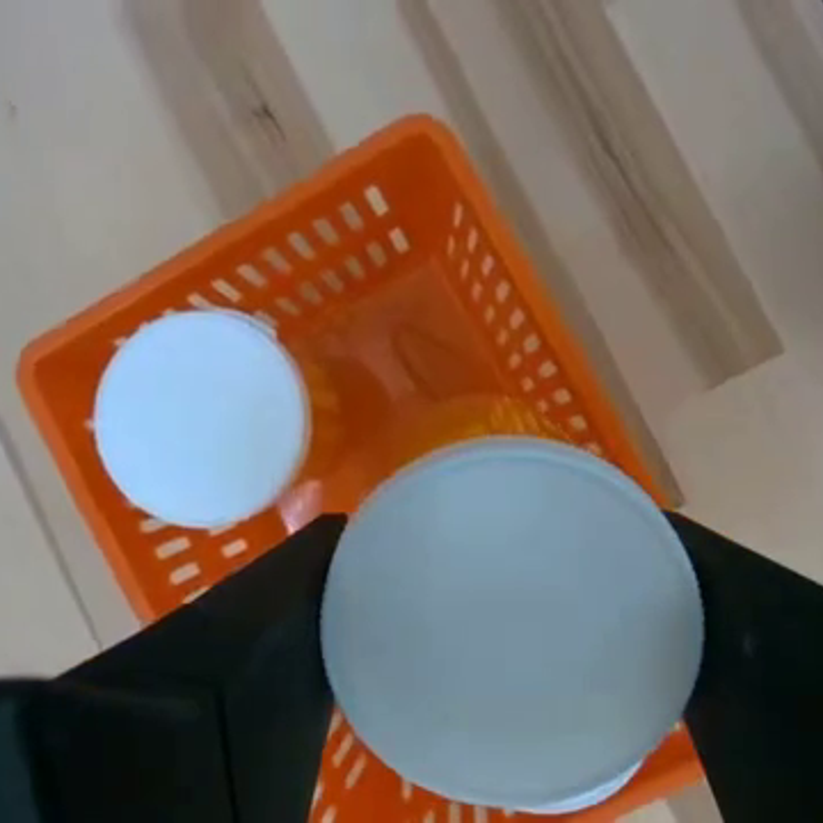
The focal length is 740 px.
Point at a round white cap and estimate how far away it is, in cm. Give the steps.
Pixel: (510, 609)
Edges: (326, 595), (700, 649)
Size in pixels = sqrt((700 - 326)^2 + (649 - 595)^2) = 378 px
Physical size: about 4.4 cm
Depth = focal length * physical size / size in pixels = 740 * 4.4 / 378 = 8.6 cm
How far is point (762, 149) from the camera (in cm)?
20.6
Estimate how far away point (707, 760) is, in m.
0.087
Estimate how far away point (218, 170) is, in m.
0.221
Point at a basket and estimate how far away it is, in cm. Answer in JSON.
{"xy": [373, 261], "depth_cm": 19.9}
